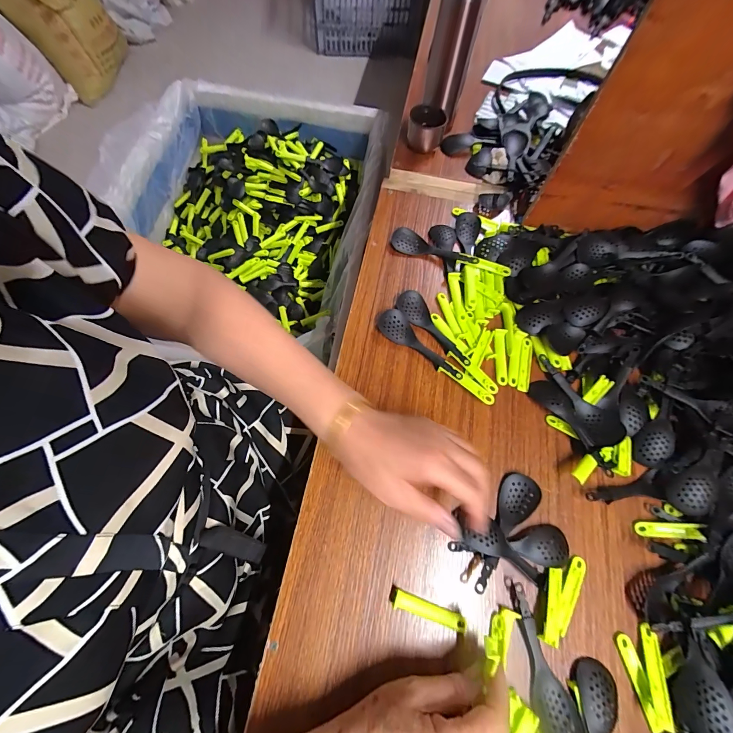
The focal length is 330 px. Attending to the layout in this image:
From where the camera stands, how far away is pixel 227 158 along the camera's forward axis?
90.3 centimetres

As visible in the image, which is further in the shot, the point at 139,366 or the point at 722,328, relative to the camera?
the point at 722,328

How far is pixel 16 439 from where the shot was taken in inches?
6.37

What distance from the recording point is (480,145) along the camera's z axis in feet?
1.94

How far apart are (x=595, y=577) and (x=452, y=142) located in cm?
68.9

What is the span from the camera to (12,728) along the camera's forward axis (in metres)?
0.15

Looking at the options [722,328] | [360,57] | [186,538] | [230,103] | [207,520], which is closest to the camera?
[186,538]

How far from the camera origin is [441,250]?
1.626ft

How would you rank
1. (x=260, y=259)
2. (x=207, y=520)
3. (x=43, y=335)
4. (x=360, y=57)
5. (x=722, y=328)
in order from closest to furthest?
(x=43, y=335) < (x=207, y=520) < (x=722, y=328) < (x=260, y=259) < (x=360, y=57)

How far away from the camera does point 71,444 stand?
7.15 inches

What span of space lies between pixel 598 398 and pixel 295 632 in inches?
16.98

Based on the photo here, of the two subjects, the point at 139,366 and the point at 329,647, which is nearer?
the point at 139,366

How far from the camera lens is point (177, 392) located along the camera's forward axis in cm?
25.7

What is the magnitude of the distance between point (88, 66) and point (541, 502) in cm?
252.7

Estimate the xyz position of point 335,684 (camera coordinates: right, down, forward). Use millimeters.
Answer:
(-29, 296, 308)

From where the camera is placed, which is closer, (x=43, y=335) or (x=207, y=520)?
(x=43, y=335)

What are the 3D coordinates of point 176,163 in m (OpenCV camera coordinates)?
(-0.550, -0.589, 0.957)

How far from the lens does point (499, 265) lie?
1.569ft

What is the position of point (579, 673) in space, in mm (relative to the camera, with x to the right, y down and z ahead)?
(206, 297, 320)

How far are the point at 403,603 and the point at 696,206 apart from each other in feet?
2.07

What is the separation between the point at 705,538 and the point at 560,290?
0.33 meters

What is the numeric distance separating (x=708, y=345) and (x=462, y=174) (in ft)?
1.42

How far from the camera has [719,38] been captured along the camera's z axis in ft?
1.04
